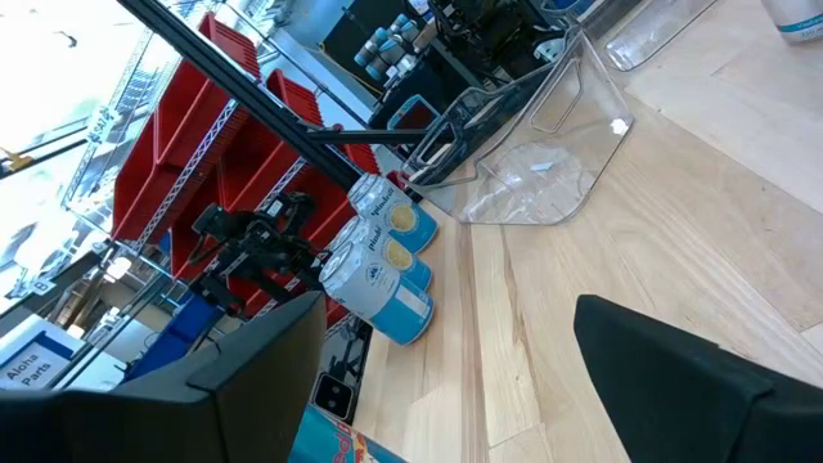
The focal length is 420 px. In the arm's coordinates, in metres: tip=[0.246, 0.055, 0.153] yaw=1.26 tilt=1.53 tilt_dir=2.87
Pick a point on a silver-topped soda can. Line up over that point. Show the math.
Silver-topped soda can: at (367, 284)
Spot straight below the gripper: below the picture
Gap right in the picture ~ -0.158 m
Gap up in the picture ~ 0.277 m
Picture right, in the arm's axes = (cos(yaw), sin(yaw)) = (cos(1.26), sin(1.26)) = (0.306, 0.952)
Picture up, in the arm's axes = (-sin(yaw), cos(yaw)) = (-0.952, 0.306)
Move = gap right * picture right + gap up * picture up = -0.158 * (0.306, 0.952) + 0.277 * (-0.952, 0.306) = (-0.312, -0.066) m
Goal = tip + move = (0.246, 0.055) + (-0.312, -0.066) = (-0.066, -0.011) m
Distance to move = sqrt((-0.312)**2 + (-0.066)**2) = 0.319 m
Already lined up (within 0.02 m)? 0.319 >= 0.02, so no
